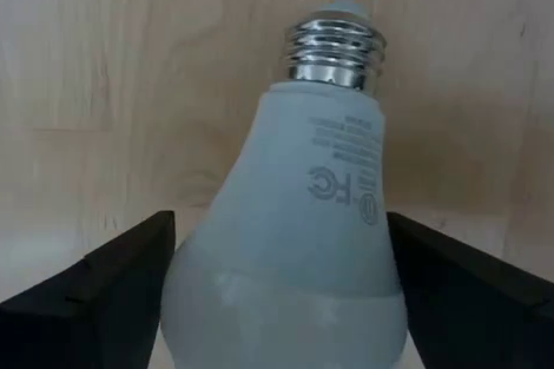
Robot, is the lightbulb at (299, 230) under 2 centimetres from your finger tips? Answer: No
